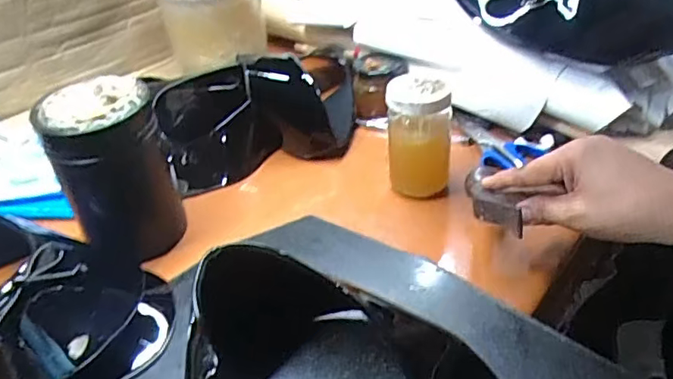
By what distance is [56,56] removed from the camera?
27.75 inches

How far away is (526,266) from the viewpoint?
464 mm

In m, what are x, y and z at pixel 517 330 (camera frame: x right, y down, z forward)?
(0.129, 0.101, 0.392)

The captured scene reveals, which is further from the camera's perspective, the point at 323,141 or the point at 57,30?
the point at 57,30

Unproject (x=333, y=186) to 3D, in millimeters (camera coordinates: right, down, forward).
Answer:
(-4, -4, 570)

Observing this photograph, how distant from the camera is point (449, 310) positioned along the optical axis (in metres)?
0.41

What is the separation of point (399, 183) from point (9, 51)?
1.575 feet

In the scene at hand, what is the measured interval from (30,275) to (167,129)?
0.27 meters

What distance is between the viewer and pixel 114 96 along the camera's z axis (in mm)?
443

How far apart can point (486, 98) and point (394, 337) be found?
0.51 metres

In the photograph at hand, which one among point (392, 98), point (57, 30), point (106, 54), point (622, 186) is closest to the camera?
point (622, 186)

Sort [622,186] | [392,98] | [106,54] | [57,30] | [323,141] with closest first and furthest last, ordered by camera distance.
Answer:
[622,186]
[392,98]
[323,141]
[57,30]
[106,54]

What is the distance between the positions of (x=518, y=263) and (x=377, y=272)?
12.5 centimetres

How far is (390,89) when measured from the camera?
49.8 centimetres

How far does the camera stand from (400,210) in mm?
534

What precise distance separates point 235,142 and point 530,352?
15.16 inches

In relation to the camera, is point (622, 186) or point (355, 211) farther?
point (355, 211)

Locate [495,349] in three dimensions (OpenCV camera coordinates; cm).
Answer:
(11.0, 11.2, 38.2)

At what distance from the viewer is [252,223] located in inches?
21.08

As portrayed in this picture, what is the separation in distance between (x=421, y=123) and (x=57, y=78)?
0.51 meters

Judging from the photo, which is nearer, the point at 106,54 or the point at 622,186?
the point at 622,186

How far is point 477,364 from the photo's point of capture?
0.36 metres

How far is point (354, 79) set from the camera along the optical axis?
0.67 meters
